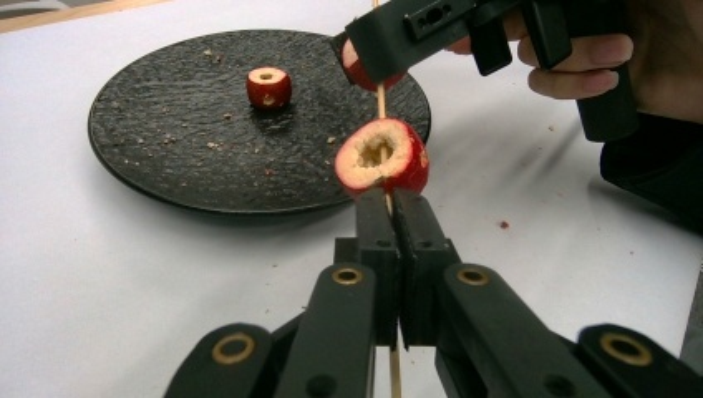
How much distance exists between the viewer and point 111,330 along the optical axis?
14.6 cm

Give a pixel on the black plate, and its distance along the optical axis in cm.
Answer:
(166, 156), 19.6 cm

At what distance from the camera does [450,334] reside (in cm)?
7.0

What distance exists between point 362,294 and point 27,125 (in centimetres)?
27.4

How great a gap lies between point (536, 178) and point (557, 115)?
0.094m

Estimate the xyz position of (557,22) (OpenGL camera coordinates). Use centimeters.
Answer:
(7.9, 6.8, -13.7)

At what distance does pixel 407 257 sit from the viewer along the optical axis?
3.18 inches

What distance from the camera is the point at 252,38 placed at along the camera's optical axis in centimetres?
29.6

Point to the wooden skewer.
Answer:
(382, 101)

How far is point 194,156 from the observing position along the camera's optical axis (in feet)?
0.666

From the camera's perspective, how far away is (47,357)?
0.449ft

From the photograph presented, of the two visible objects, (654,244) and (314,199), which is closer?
(314,199)

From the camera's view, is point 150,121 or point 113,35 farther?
point 113,35

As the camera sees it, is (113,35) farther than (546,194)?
Yes

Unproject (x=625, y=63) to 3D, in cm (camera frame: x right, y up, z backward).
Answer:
(13.7, 6.8, -17.8)

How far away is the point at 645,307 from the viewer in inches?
6.80

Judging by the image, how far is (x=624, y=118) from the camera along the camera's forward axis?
18.4cm

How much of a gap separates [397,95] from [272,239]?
140 mm

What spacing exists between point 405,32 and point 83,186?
189 millimetres
